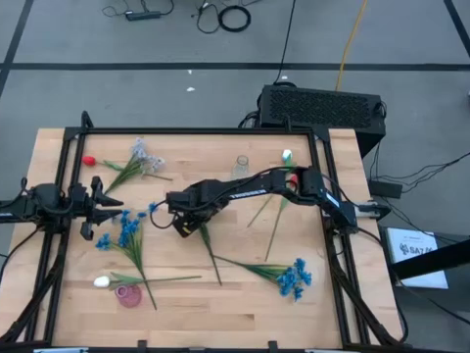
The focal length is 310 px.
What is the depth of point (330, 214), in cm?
86.4
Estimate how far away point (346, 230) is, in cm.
90.5
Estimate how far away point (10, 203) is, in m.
0.87
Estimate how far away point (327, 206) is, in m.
0.81
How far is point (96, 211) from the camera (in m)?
0.85
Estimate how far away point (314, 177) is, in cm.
74.5
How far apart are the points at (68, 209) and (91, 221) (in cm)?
7.1
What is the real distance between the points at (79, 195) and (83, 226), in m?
0.08
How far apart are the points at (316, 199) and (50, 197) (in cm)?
65.2
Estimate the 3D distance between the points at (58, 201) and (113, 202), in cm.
14.3
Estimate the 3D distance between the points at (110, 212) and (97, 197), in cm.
6.0
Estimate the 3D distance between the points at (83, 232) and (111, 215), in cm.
8.9
